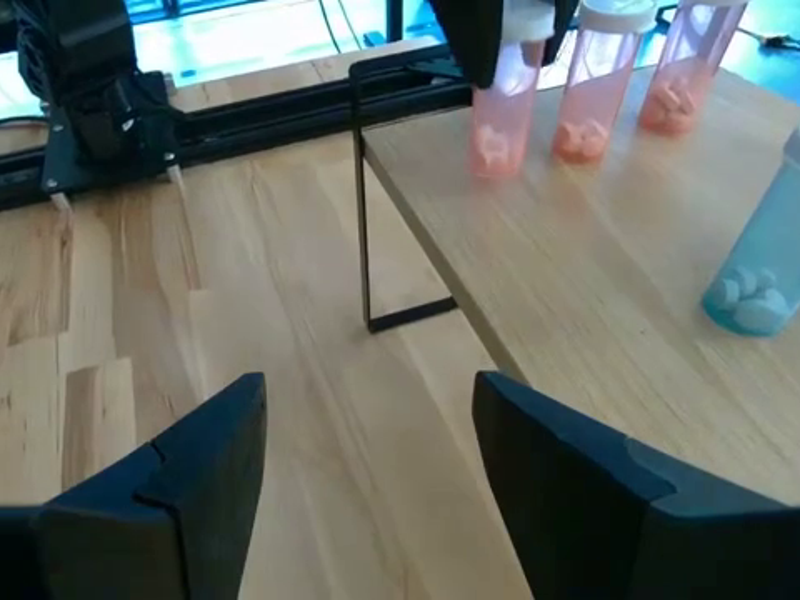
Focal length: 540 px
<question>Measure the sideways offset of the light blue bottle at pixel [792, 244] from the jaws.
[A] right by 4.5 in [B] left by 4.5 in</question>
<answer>[A]</answer>
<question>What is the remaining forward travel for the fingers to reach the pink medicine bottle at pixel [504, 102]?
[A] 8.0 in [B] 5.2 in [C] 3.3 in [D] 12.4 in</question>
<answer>[B]</answer>
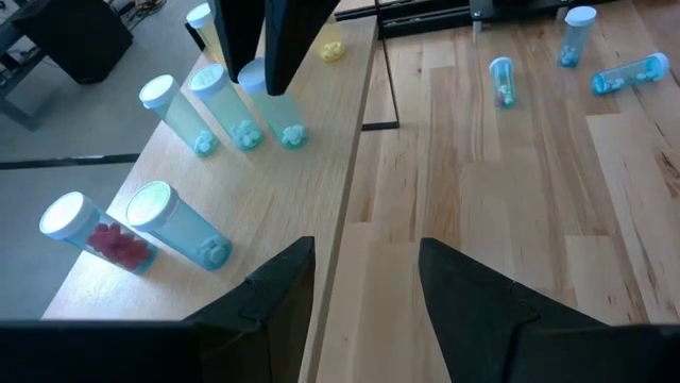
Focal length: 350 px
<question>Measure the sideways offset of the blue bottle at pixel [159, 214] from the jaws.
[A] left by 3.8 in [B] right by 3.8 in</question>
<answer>[A]</answer>
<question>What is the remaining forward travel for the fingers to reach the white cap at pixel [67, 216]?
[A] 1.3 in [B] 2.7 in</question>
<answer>[B]</answer>
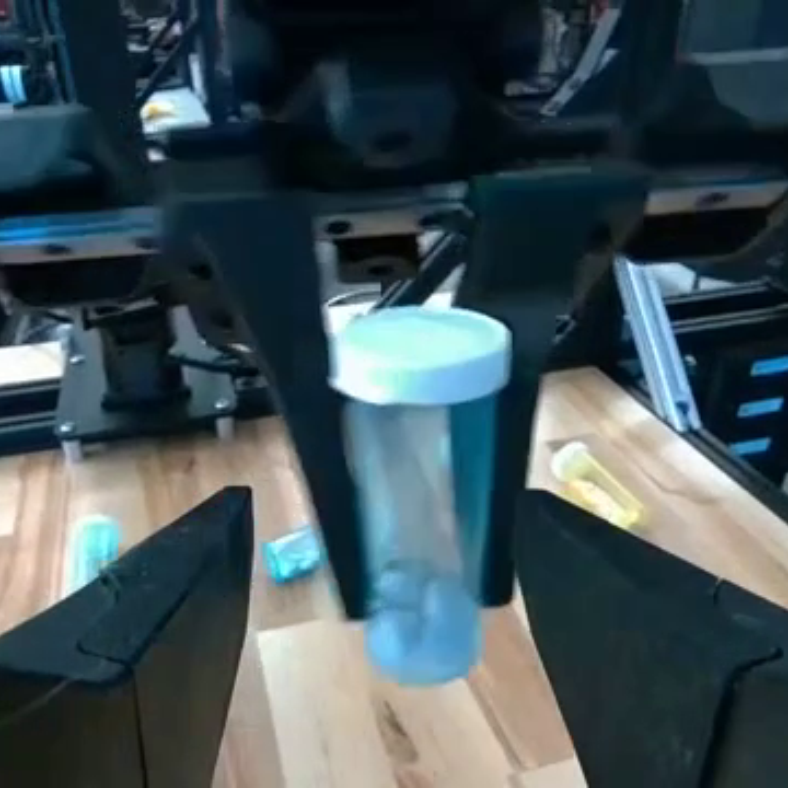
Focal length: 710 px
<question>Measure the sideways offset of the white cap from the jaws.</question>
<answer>Right by 0.4 in</answer>
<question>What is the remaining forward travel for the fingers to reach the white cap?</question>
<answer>0.6 in</answer>
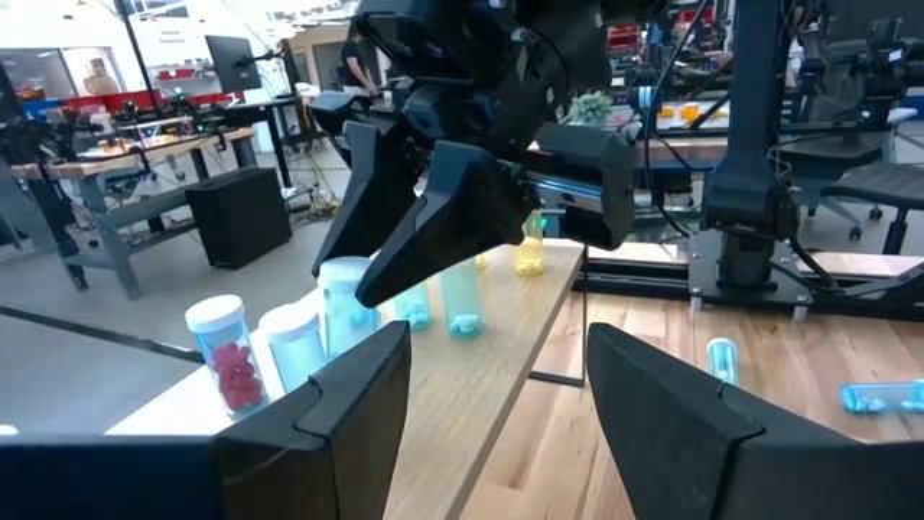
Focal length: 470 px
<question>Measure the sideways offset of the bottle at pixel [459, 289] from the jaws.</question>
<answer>Left by 0.6 in</answer>
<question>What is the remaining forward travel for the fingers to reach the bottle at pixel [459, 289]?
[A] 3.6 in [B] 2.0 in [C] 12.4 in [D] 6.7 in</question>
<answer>[D]</answer>
